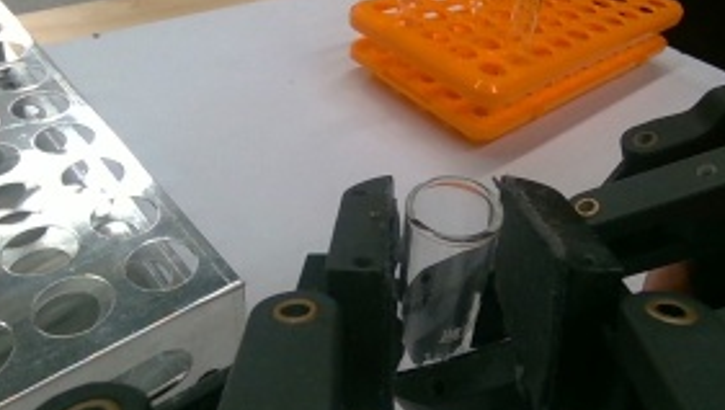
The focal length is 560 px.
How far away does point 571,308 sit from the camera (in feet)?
0.237

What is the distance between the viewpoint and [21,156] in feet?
0.604

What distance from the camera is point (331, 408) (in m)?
0.055

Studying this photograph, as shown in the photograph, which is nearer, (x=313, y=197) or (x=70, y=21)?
(x=313, y=197)

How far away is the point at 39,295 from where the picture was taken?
0.144 metres

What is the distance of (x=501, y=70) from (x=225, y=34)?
0.211m

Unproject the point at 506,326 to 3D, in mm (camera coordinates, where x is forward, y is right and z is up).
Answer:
(91, 24, -20)

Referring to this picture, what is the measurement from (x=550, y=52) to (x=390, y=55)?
0.335 feet

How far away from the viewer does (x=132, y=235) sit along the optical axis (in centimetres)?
16.3

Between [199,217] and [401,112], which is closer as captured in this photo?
[199,217]

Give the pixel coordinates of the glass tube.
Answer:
(445,277)

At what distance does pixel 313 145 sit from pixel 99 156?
151 mm

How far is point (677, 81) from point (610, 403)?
436 millimetres

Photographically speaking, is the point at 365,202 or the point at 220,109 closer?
the point at 365,202

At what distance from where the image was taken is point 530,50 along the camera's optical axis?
0.339 meters

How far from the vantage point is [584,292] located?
0.071m

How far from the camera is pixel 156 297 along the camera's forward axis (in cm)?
14.8

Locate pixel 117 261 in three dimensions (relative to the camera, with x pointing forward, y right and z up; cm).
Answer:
(15.5, -6.7, -1.6)
